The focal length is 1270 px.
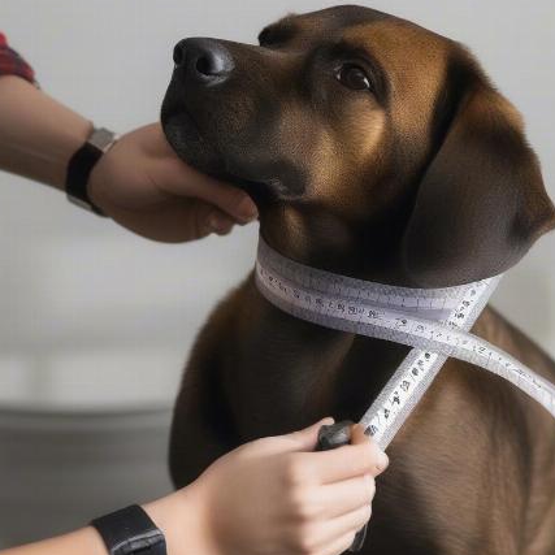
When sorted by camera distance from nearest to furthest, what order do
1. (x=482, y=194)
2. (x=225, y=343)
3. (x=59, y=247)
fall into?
(x=482, y=194)
(x=225, y=343)
(x=59, y=247)

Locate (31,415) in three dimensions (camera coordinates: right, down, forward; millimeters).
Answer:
(-390, 219, 2017)

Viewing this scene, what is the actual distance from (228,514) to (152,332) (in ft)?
3.38

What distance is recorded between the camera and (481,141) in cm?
108

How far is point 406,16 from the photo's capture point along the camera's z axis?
1.90m

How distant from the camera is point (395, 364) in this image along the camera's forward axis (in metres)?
1.16

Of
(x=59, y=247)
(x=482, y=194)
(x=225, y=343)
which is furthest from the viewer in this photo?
(x=59, y=247)

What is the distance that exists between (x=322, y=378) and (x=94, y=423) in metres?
0.91

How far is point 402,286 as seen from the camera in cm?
115

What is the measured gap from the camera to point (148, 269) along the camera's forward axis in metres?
1.98

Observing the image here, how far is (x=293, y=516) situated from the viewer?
98cm

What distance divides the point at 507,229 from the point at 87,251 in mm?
1020

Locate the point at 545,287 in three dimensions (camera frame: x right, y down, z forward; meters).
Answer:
(0.44, 0.02, 2.10)

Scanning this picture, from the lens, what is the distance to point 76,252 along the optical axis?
76.8 inches

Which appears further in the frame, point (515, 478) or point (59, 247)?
point (59, 247)

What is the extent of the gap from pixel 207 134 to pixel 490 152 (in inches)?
9.4

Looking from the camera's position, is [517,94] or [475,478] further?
[517,94]

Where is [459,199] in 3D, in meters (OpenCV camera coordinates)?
(0.15, -0.06, 1.06)

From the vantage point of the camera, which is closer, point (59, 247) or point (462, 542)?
point (462, 542)

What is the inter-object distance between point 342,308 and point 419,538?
0.73 feet

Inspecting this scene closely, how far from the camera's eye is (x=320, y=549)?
1003mm

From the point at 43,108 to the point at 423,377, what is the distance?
0.57 meters

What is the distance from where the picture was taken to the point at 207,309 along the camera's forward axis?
2001 millimetres
